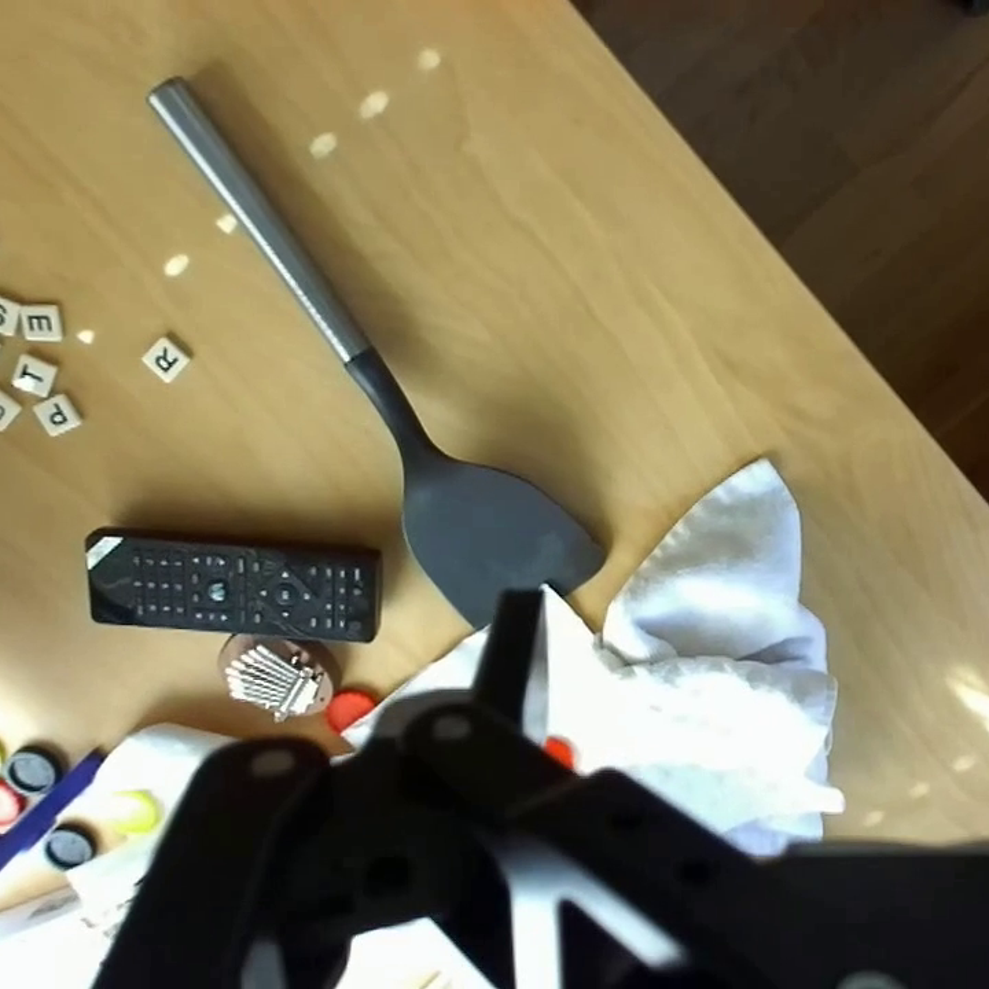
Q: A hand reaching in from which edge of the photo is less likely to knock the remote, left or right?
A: Right
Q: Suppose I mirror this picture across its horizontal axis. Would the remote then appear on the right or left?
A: Left
